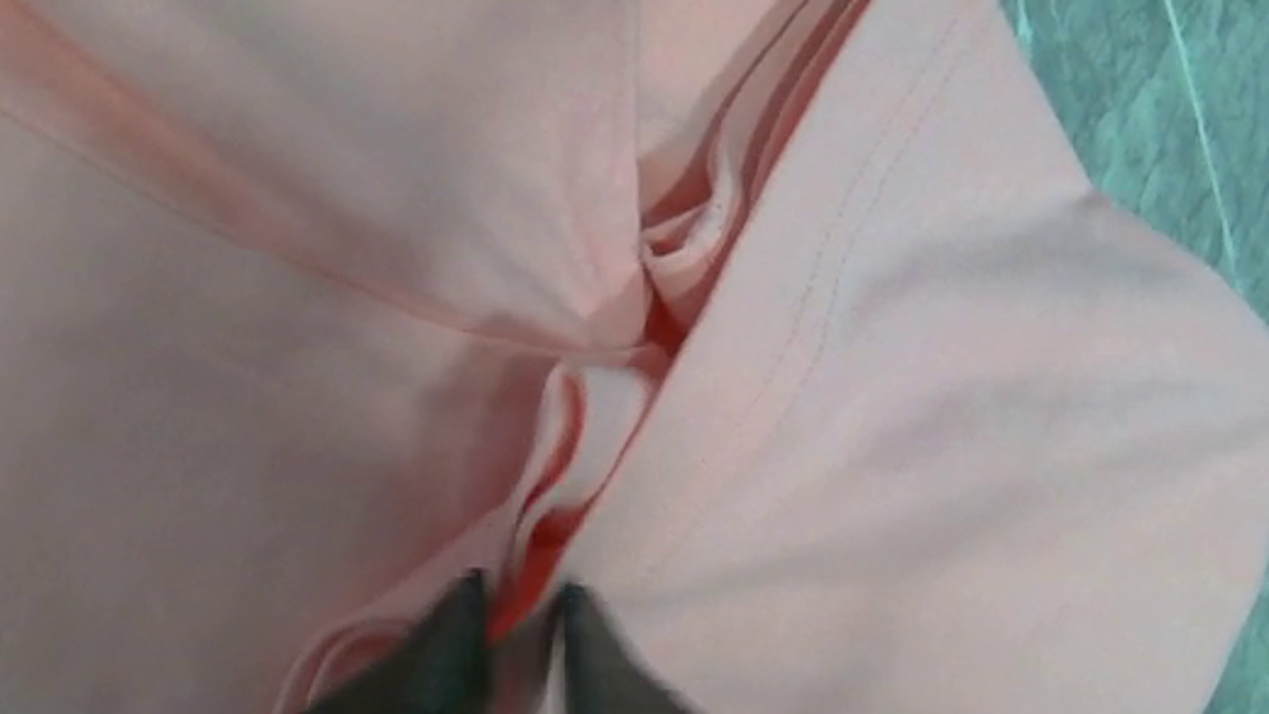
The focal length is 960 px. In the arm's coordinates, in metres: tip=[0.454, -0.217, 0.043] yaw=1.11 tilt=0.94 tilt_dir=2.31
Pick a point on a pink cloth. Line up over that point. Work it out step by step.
Pink cloth: pixel (279, 262)
Going straight down, the gripper lands at: (513, 600)
Gap right in the picture ≈ -0.033 m
Gap up in the picture ≈ 0.054 m
Picture right, in the arm's axes = (cos(yaw), sin(yaw)) = (cos(1.11), sin(1.11)) = (0.445, 0.896)
Picture up, in the arm's axes = (-sin(yaw), cos(yaw)) = (-0.896, 0.445)
Move = gap right × picture right + gap up × picture up = -0.033 × (0.445, 0.896) + 0.054 × (-0.896, 0.445) = (-0.063, -0.006) m
New position = tip + move = (0.454, -0.217) + (-0.063, -0.006) = (0.391, -0.223) m
Distance to move = √((-0.063)² + (-0.006)²) = 0.063 m
Already lined up (within 0.02 m)? 0.063 ≥ 0.02, so no
